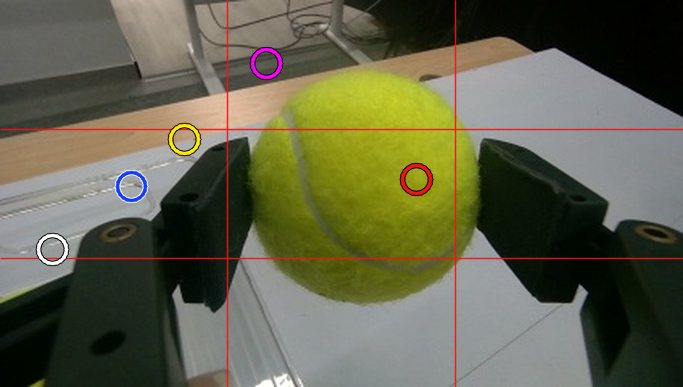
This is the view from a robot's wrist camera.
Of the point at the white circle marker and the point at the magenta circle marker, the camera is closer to the point at the white circle marker.
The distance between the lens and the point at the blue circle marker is 30 centimetres.
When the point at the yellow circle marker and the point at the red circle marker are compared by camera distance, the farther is the point at the yellow circle marker.
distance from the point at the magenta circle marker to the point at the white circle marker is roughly 166 centimetres
